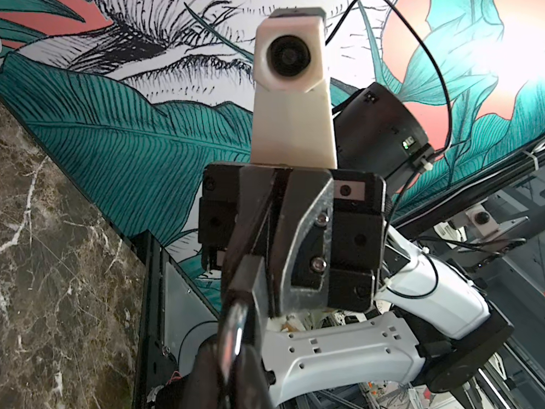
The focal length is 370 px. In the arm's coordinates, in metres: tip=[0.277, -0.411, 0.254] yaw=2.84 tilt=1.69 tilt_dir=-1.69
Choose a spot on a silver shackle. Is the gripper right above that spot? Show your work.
Silver shackle: at (234, 331)
Where the gripper would land: below the image
Gap right in the image ~ -0.007 m
Gap up in the image ~ 0.000 m
Image right, in the arm's axes = (cos(yaw), sin(yaw)) = (cos(2.84), sin(2.84)) = (-0.955, 0.297)
Image up, in the arm's axes = (-sin(yaw), cos(yaw)) = (-0.297, -0.955)
Move = gap right * image right + gap up * image up = -0.007 * (-0.955, 0.297) + 0.000 * (-0.297, -0.955) = (0.007, -0.002) m
New position = tip + move = (0.277, -0.411) + (0.007, -0.002) = (0.284, -0.413) m
Length of the move = sqrt(0.007**2 + (-0.002)**2) = 0.007 m
Lined up (within 0.02 m)? 0.007 < 0.02, so yes
